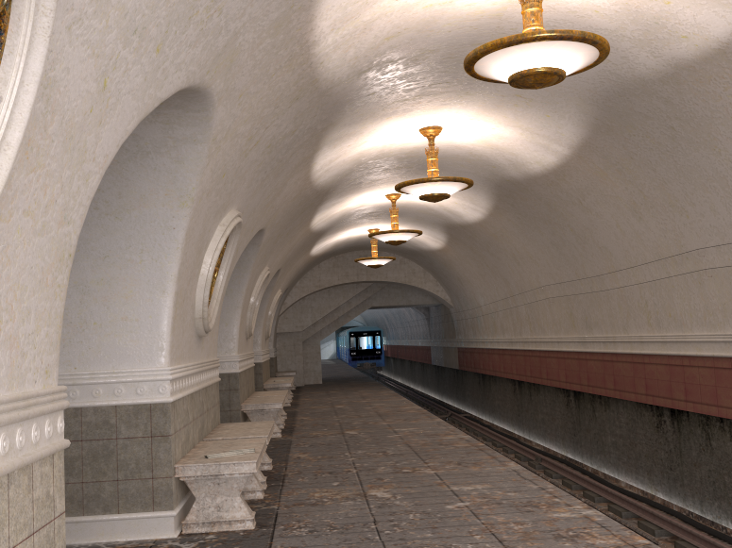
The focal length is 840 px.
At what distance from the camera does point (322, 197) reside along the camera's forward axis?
13.1m

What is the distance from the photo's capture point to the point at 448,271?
22.6m

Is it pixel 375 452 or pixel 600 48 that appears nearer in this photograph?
pixel 600 48

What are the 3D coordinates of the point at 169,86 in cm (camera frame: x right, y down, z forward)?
(-98, -93, 414)

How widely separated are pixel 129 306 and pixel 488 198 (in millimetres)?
9033

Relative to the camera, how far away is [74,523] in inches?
238

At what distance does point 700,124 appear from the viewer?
307 inches

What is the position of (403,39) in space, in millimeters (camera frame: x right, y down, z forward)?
(321, -1997, 7092)

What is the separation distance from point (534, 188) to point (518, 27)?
528 cm

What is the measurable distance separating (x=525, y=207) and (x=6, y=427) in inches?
449

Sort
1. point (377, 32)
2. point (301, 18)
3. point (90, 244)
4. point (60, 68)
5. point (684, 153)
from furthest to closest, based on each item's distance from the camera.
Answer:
point (684, 153) → point (377, 32) → point (90, 244) → point (301, 18) → point (60, 68)

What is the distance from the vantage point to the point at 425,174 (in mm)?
13736

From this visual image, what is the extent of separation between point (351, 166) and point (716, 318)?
5.21 metres

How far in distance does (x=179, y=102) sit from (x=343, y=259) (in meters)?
19.9

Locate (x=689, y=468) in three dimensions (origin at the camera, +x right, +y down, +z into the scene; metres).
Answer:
(4.03, 2.42, 10.50)

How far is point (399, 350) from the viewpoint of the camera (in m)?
42.9

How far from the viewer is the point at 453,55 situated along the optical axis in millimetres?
7910

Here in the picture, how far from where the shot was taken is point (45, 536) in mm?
3208

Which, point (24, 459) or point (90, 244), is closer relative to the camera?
point (24, 459)

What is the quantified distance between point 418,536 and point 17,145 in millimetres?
4192

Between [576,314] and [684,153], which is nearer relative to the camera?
[684,153]

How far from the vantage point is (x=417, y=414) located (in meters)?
14.7

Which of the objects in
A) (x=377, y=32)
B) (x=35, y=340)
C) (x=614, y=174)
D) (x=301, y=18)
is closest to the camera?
(x=35, y=340)
